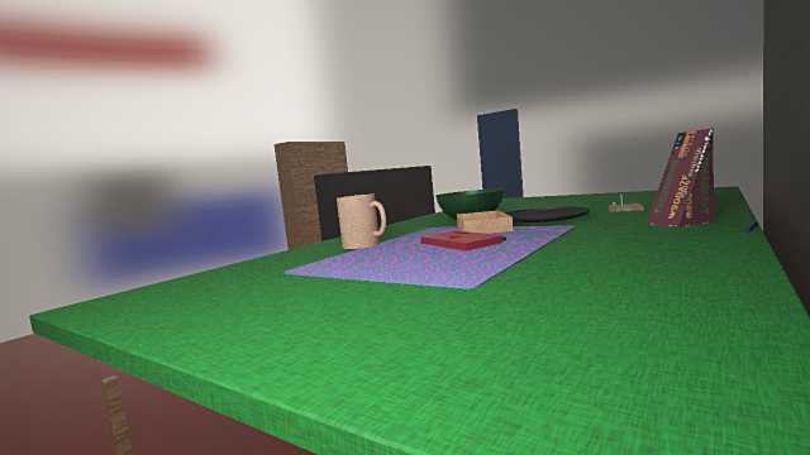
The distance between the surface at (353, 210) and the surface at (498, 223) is 29.7 centimetres.
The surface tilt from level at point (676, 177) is 65 degrees.
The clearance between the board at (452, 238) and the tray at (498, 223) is 2.0 centimetres.
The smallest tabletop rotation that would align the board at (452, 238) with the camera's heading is 29 degrees.
